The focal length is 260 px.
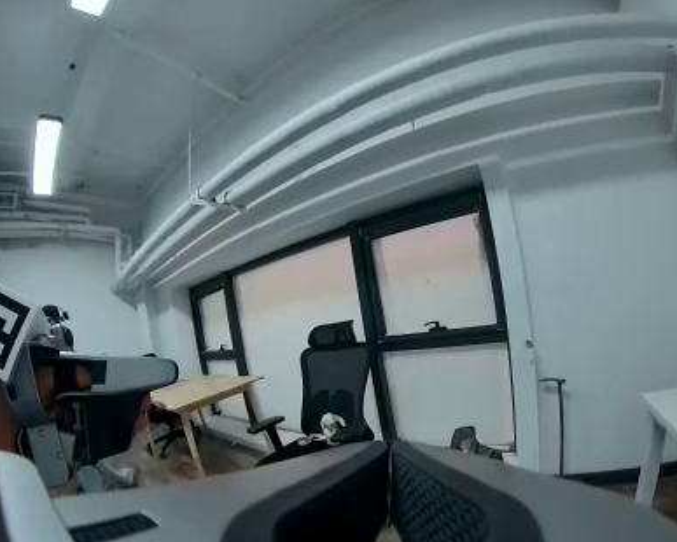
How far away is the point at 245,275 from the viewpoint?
278.4cm

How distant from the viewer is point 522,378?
1004 millimetres

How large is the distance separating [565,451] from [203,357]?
3.82m

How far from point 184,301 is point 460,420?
347.2 cm

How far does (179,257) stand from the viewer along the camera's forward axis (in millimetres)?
2803

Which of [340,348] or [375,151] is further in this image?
[340,348]

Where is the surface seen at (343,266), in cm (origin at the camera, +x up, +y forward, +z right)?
(3.4, 204.7, 3.8)

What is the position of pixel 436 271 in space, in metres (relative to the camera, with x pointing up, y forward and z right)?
(0.004, 1.629, 0.628)

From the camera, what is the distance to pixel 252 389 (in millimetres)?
2751

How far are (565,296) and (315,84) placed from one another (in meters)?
2.06

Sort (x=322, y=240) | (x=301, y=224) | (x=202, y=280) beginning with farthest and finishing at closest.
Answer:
(x=202, y=280) → (x=322, y=240) → (x=301, y=224)

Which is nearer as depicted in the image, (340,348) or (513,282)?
(513,282)

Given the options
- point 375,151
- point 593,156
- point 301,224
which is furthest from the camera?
point 301,224

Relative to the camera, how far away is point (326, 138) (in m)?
1.34

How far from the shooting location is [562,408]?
2.791 feet

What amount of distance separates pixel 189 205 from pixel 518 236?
200.1cm

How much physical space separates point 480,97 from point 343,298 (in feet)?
5.10

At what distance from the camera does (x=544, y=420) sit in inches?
36.71

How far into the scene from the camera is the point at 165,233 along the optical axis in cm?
212.0

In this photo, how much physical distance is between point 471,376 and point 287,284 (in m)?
1.70

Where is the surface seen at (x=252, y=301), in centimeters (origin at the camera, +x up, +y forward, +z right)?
(-29.9, 270.6, -88.4)

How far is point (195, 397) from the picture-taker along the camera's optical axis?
176.2 centimetres

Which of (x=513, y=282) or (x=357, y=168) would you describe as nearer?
(x=513, y=282)
